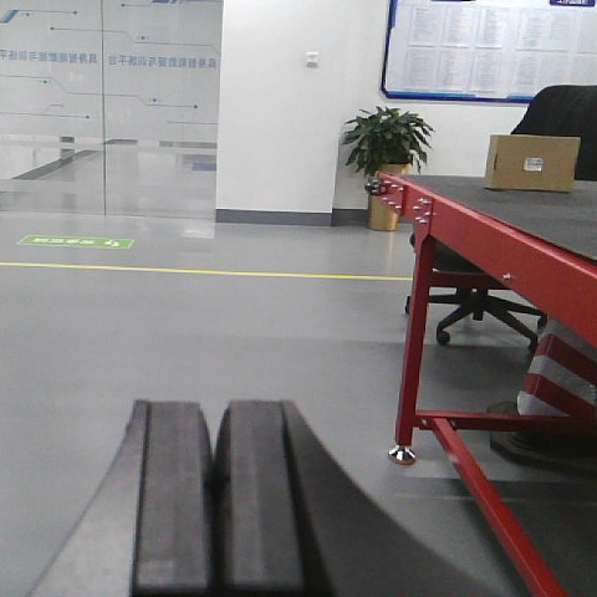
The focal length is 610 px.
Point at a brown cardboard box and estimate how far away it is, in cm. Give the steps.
Position in the image: (527, 162)
Edge pixels: (488, 161), (575, 164)
Size in the image = sqrt((575 - 488)^2 + (164 - 161)^2) = 87 px
Actual size: about 24.1 cm
Depth = focal length * actual size / size in the image = 610 * 24.1 / 87 = 169.0 cm
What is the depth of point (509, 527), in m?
1.333
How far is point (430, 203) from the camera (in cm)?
165.0
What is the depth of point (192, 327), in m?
2.747
